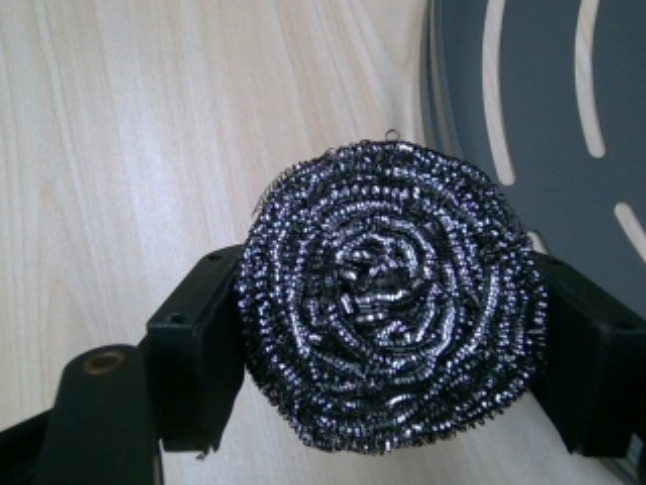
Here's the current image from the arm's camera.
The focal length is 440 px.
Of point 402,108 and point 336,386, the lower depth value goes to point 336,386.
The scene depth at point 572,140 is eighteen centimetres.
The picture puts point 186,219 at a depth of nineteen centimetres.
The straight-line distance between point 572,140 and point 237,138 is fourteen centimetres.
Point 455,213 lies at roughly seven centimetres from the camera.
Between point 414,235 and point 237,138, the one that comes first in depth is point 414,235.
